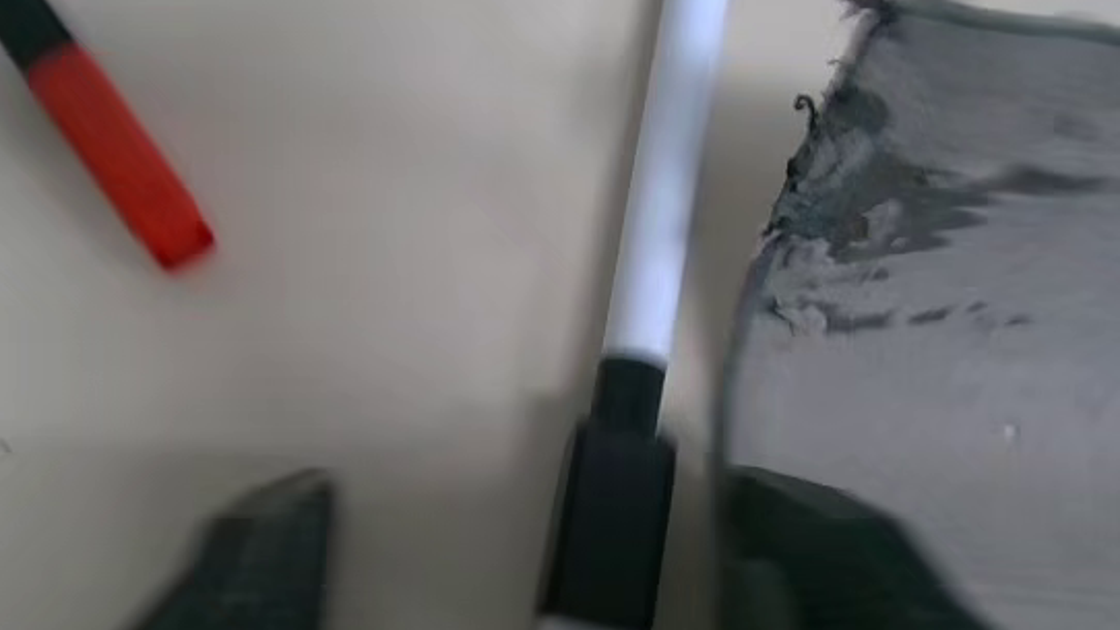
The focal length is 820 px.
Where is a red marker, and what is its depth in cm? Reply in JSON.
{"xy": [89, 110], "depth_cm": 12.2}
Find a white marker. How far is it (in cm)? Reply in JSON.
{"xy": [656, 234], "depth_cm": 11.6}
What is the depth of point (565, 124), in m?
0.131
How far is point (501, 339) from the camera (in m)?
0.121
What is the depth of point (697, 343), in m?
0.114
